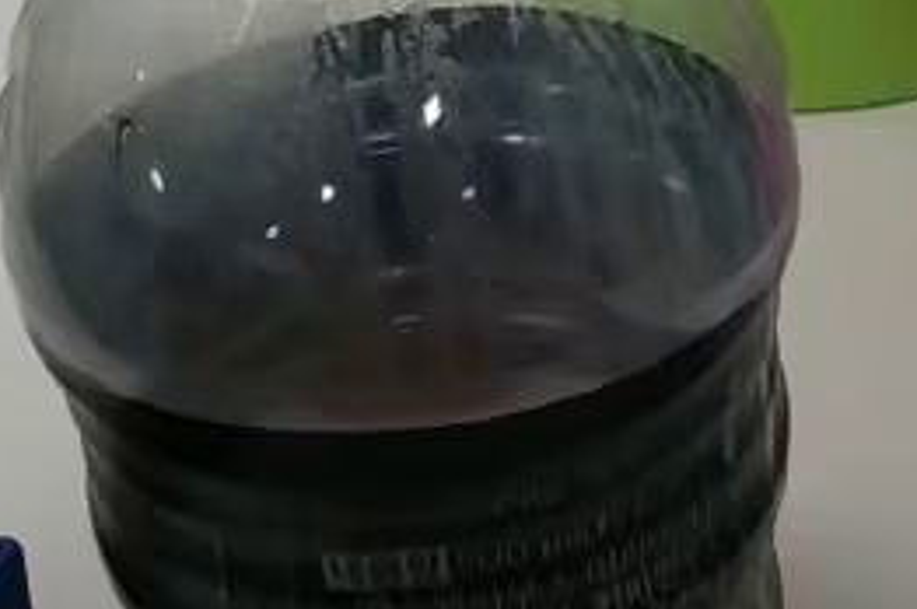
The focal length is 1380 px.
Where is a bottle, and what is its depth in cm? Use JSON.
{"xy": [404, 246], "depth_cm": 9.6}
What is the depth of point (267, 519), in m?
0.104
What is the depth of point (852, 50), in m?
0.368
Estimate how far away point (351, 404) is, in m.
0.097
